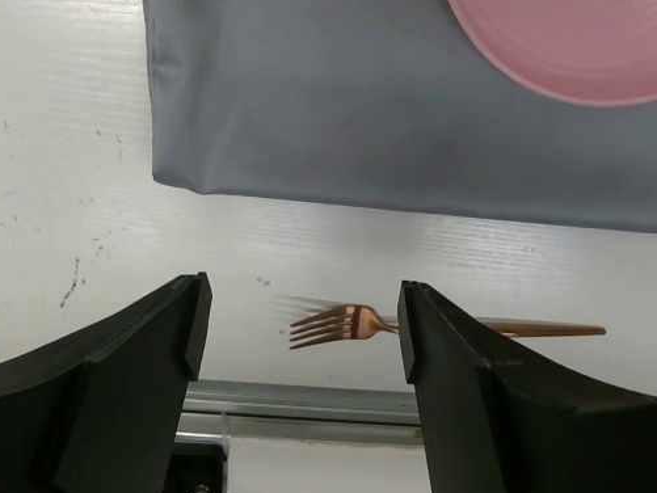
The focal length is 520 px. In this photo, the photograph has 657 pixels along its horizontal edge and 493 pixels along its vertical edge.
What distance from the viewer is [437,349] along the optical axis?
0.366 ft

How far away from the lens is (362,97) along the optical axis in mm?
280

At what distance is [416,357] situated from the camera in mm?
135

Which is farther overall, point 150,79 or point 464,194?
point 464,194

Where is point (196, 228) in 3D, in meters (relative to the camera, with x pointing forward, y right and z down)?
(0.314, -0.081, -0.011)

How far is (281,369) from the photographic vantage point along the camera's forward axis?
0.363m

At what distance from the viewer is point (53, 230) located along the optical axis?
31.2 cm

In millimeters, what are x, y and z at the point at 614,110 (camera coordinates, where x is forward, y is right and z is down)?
(287, 161, -76)

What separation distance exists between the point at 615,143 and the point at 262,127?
0.664 feet

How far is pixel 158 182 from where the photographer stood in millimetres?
287

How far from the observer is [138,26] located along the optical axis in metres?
0.264

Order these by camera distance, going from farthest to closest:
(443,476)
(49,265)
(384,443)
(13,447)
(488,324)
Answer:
(384,443) → (488,324) → (49,265) → (443,476) → (13,447)

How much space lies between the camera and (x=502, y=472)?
0.235 feet

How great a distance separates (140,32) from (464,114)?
0.180 m

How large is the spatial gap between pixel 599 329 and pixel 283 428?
0.772ft

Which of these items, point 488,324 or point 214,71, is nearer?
point 214,71

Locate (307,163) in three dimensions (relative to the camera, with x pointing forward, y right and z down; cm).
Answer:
(29.2, -1.2, -4.7)

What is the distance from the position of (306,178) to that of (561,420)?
251 mm

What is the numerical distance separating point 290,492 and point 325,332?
15.1cm

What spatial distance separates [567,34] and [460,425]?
9.69 inches

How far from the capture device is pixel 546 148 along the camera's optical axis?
0.970 ft

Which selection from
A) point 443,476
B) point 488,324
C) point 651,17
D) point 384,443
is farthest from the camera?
point 384,443

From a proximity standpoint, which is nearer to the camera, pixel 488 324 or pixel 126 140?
pixel 126 140
